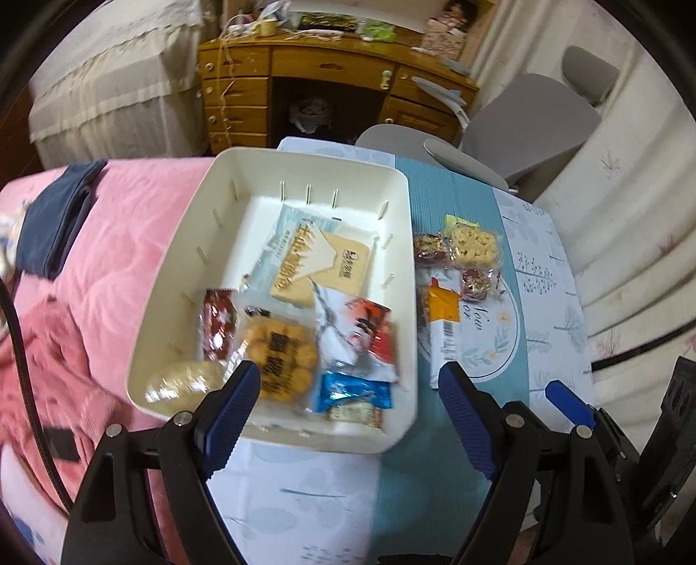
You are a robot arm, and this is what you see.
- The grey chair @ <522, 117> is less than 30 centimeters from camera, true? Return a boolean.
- False
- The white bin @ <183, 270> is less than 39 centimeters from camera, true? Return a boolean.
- True
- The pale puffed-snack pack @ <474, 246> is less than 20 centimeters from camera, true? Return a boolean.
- False
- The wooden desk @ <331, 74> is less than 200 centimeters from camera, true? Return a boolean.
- True
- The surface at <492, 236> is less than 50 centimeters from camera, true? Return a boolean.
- True
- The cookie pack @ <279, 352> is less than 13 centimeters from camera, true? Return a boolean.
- False
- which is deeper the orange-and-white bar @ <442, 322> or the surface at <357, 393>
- The orange-and-white bar @ <442, 322>
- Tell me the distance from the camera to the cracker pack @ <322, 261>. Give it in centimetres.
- Approx. 30.7 centimeters
